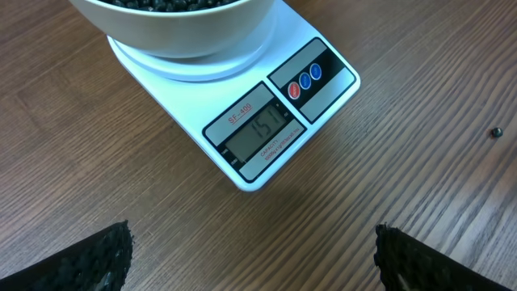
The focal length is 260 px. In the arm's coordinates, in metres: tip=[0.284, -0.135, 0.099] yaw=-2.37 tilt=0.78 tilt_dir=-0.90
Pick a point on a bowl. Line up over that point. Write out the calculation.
Bowl: at (192, 33)
Where the gripper would land: (243, 235)
Gap right in the picture ≈ -0.037 m
Gap up in the picture ≈ 0.108 m
Picture right, in the arm's axes = (cos(yaw), sin(yaw)) = (cos(-2.37), sin(-2.37)) = (-0.717, -0.697)
Picture up, in the arm's axes = (-sin(yaw), cos(yaw)) = (0.697, -0.717)
Move = gap right × picture right + gap up × picture up = -0.037 × (-0.717, -0.697) + 0.108 × (0.697, -0.717) = (0.102, -0.052) m
Target = tip + move = (0.284, -0.135) + (0.102, -0.052) = (0.386, -0.187) m
Distance to move = √(0.102² + (-0.052)²) = 0.114 m
Lined up to begin with (within 0.02 m)? 0.114 ≥ 0.02, so no
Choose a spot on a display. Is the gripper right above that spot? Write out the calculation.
Display: at (261, 128)
Where the gripper would land: (243, 235)
Gap right in the picture ≈ 0.010 m
Gap up in the picture ≈ 0.081 m
Picture right, in the arm's axes = (cos(yaw), sin(yaw)) = (cos(-2.37), sin(-2.37)) = (-0.717, -0.697)
Picture up, in the arm's axes = (-sin(yaw), cos(yaw)) = (0.697, -0.717)
Move = gap right × picture right + gap up × picture up = 0.010 × (-0.717, -0.697) + 0.081 × (0.697, -0.717) = (0.049, -0.065) m
Target = tip + move = (0.284, -0.135) + (0.049, -0.065) = (0.333, -0.200) m
Distance to move = √(0.049² + (-0.065)²) = 0.081 m
Lined up (within 0.02 m)? 0.081 ≥ 0.02, so no
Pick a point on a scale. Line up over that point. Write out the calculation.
Scale: at (252, 97)
Where the gripper would land: (243, 235)
Gap right in the picture ≈ 0.002 m
Gap up in the picture ≈ 0.107 m
Picture right, in the arm's axes = (cos(yaw), sin(yaw)) = (cos(-2.37), sin(-2.37)) = (-0.717, -0.697)
Picture up, in the arm's axes = (-sin(yaw), cos(yaw)) = (0.697, -0.717)
Move = gap right × picture right + gap up × picture up = 0.002 × (-0.717, -0.697) + 0.107 × (0.697, -0.717) = (0.073, -0.078) m
Target = tip + move = (0.284, -0.135) + (0.073, -0.078) = (0.357, -0.213) m
Distance to move = √(0.073² + (-0.078)²) = 0.107 m
Lined up to begin with (within 0.02 m)? 0.107 ≥ 0.02, so no
